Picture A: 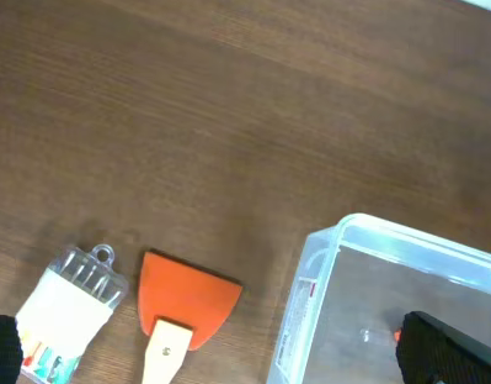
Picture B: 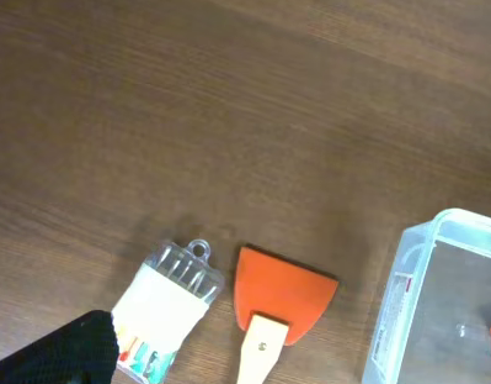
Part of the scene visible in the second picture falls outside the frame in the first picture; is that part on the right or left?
left
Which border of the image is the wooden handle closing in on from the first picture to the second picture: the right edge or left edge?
right edge
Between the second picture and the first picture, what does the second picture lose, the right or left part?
right
